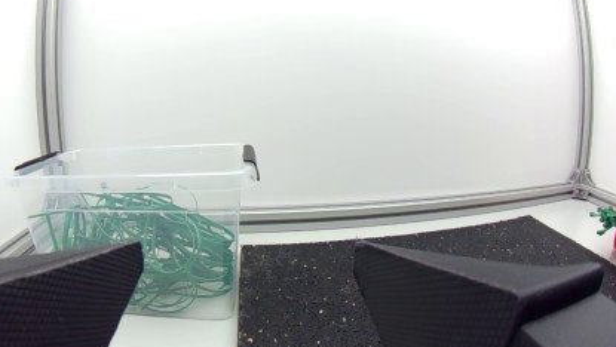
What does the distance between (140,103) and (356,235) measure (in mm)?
465

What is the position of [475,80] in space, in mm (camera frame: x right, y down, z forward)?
(384, -199, 671)

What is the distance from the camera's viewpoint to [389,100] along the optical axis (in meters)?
0.64

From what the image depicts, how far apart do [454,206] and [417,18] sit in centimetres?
39.6

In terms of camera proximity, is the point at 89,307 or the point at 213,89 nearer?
the point at 89,307

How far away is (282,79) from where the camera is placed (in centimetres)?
59.8

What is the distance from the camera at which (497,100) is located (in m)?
0.69

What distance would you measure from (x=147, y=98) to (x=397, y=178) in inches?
20.30

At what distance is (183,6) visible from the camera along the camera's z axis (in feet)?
1.75

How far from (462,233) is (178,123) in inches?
21.81

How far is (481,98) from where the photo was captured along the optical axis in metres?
0.68

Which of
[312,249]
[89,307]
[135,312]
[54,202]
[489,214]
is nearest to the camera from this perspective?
[89,307]

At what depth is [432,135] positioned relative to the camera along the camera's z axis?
2.222 feet

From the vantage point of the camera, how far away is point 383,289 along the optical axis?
95 mm

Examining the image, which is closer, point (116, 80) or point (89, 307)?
point (89, 307)

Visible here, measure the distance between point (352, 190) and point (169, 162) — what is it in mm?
365

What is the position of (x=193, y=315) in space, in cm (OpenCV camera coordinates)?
(-12.2, 16.1, 33.8)

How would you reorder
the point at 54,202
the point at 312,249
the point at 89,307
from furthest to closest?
the point at 312,249, the point at 54,202, the point at 89,307

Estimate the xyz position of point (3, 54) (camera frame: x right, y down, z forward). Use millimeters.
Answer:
(-488, -197, 355)

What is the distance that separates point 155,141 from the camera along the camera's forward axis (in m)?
0.58

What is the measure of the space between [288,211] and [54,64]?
1.736 feet

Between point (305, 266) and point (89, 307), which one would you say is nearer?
point (89, 307)

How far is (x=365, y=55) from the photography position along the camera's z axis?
615 mm
